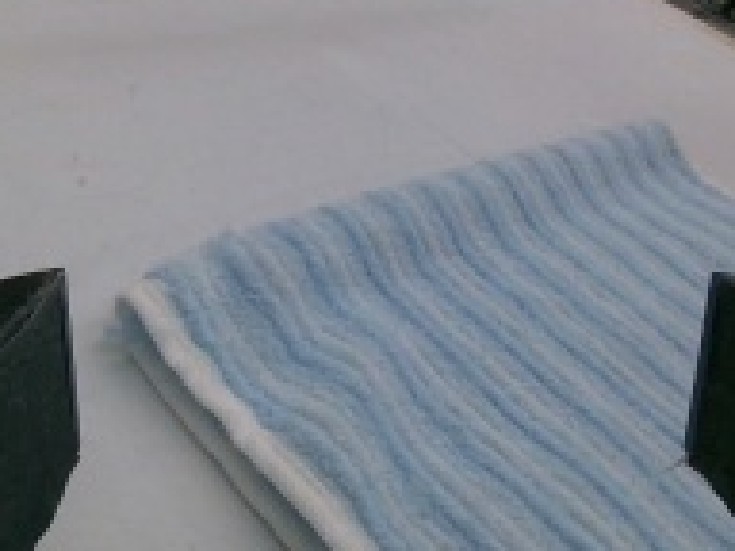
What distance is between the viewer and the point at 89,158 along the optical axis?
246 mm

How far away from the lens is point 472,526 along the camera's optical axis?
18.5 cm

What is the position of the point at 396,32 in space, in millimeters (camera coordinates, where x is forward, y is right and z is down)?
(401, 13, -116)

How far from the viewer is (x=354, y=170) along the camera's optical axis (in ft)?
0.950

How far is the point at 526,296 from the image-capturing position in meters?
0.261

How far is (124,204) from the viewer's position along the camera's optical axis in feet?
0.767

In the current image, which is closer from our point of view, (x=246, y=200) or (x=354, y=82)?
(x=246, y=200)

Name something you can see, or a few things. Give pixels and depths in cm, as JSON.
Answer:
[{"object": "towel", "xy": [560, 396], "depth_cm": 23.0}]

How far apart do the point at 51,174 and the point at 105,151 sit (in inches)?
0.88

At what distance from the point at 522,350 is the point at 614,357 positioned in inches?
1.24

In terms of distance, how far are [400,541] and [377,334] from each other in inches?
2.52

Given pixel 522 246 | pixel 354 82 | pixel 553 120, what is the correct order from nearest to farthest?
pixel 522 246
pixel 354 82
pixel 553 120

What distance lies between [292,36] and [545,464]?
22.9 cm

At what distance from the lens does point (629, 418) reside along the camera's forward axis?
0.231m

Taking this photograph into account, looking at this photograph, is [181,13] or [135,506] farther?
[181,13]

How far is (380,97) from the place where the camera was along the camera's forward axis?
341mm

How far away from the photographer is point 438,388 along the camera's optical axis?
0.711 feet

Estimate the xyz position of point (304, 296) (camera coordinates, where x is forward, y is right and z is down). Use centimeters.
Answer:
(22.3, -1.7, 0.6)
